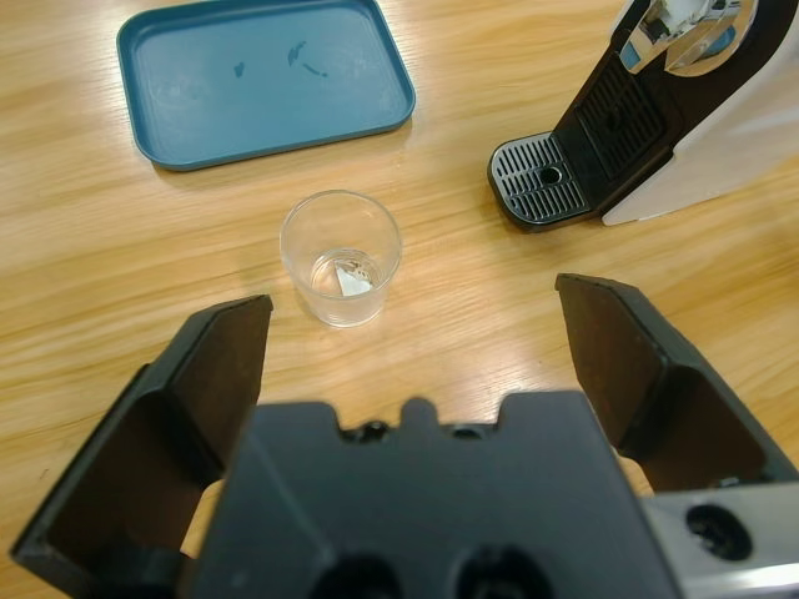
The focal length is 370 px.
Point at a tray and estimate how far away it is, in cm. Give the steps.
Pixel: (264, 75)
Edges: (127, 98), (396, 46)
Size in the image = √((396 - 127)² + (98 - 46)²) = 274 px
Physical size ≈ 24.3 cm
Depth = focal length × physical size / size in the image = 370 × 24.3 / 274 = 32.8 cm
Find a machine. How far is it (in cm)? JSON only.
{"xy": [674, 111], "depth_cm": 22.8}
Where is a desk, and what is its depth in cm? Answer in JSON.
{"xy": [112, 248], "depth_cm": 28.1}
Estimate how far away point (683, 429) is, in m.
0.074
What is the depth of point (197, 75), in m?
0.325
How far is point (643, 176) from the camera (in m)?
0.274
